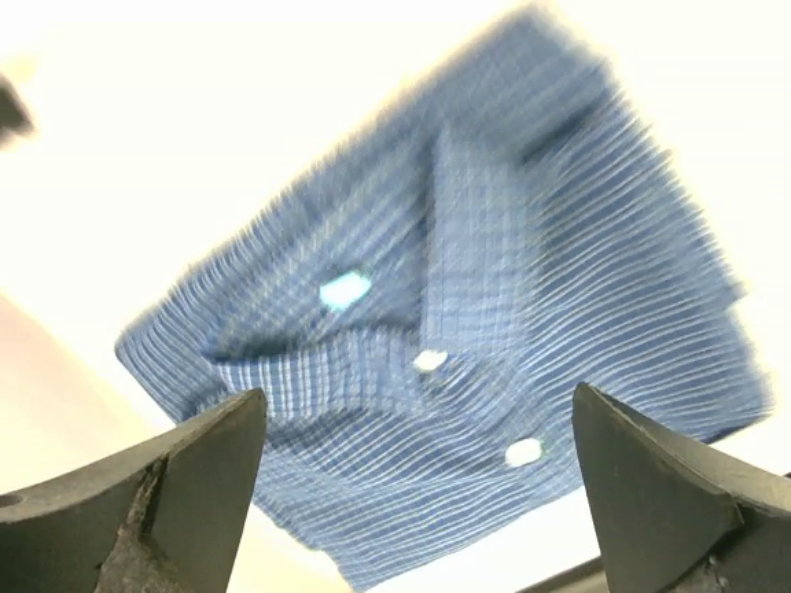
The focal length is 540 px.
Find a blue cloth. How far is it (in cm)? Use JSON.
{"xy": [529, 243], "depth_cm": 29.3}
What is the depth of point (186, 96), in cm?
27.8
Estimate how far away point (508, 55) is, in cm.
25.6
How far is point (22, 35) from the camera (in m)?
0.24
